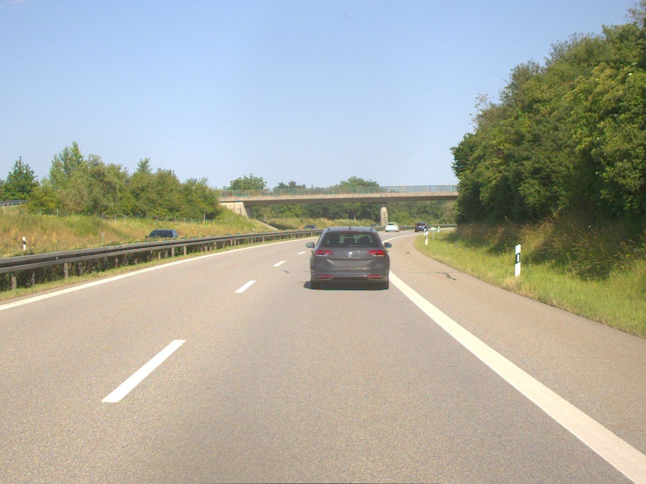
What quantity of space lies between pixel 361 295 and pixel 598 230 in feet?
69.4

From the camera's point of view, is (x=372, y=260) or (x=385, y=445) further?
(x=372, y=260)

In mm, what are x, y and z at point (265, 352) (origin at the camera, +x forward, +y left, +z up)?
(15866, 654, -1265)

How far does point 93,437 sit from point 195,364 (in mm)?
4757

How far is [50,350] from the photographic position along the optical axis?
15848 mm

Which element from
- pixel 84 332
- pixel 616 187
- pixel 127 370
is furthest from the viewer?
pixel 616 187

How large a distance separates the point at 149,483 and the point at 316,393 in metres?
4.45

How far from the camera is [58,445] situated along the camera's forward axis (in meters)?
9.23

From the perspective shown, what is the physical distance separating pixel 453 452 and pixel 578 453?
82cm

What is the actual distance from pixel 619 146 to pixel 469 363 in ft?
84.6

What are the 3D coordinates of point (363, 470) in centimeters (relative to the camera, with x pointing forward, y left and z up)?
(852, -25, -139)

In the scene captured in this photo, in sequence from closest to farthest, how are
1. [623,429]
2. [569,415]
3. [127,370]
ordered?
[623,429]
[569,415]
[127,370]

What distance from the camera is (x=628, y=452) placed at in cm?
957

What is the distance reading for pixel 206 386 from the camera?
12.6 m

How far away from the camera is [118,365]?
14334mm

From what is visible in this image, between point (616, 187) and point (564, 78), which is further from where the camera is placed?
point (564, 78)

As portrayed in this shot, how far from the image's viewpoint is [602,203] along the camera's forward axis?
5027cm

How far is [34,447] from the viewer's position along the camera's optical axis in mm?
9150

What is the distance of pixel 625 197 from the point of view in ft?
132

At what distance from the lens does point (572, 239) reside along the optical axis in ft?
161

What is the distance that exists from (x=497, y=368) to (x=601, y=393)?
6.97 feet

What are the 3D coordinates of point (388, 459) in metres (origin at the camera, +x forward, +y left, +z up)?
(8.88, -0.42, -1.38)

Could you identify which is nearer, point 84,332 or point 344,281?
point 84,332
